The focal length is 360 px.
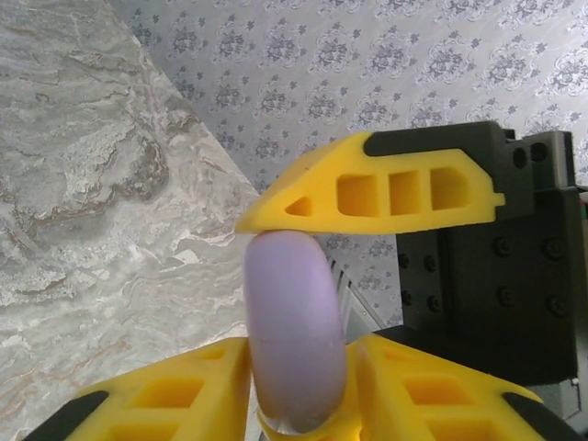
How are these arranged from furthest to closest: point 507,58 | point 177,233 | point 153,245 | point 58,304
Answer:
point 507,58 > point 177,233 > point 153,245 > point 58,304

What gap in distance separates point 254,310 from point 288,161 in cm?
61.8

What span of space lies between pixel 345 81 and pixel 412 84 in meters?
0.11

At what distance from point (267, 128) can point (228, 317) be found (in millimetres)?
358

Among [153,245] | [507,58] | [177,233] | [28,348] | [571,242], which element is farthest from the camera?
[507,58]

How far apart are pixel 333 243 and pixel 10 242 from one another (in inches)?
21.18

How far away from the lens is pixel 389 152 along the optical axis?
0.09m

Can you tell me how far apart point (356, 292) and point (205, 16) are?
0.59 metres

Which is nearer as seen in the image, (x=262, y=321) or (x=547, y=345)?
(x=262, y=321)

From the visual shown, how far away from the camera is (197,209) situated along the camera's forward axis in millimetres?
501

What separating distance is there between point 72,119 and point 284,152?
1.162 feet

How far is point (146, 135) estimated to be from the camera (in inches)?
19.20

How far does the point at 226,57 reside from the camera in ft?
2.03

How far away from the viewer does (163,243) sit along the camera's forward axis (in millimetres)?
428

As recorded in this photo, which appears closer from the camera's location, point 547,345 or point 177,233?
point 547,345

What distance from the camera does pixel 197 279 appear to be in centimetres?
44.2

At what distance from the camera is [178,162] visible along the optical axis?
51.4 cm

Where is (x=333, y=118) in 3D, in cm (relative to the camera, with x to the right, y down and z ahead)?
(6.0, -17.8, 62.2)

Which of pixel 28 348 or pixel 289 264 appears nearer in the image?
pixel 289 264

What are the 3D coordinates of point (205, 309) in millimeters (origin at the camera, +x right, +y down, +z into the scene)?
(-112, 106, 432)

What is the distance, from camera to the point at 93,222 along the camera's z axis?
36.9 centimetres

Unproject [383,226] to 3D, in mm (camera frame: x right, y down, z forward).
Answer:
(21, 1, 89)

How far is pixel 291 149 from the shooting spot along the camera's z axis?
667 millimetres
